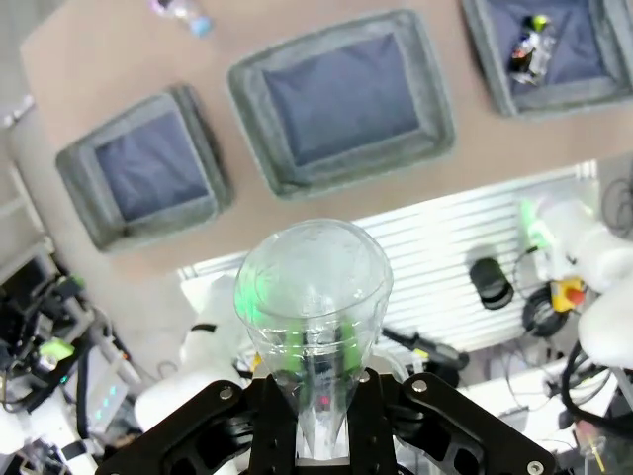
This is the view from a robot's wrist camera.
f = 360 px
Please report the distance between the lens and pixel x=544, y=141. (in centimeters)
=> About 51.4 centimeters from the camera.
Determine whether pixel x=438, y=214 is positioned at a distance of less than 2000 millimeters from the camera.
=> Yes.
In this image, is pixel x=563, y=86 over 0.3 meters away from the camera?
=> Yes.
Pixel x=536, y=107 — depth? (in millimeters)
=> 468 millimeters from the camera.
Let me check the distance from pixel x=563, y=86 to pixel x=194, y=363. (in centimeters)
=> Somewhere around 82.1 centimeters.
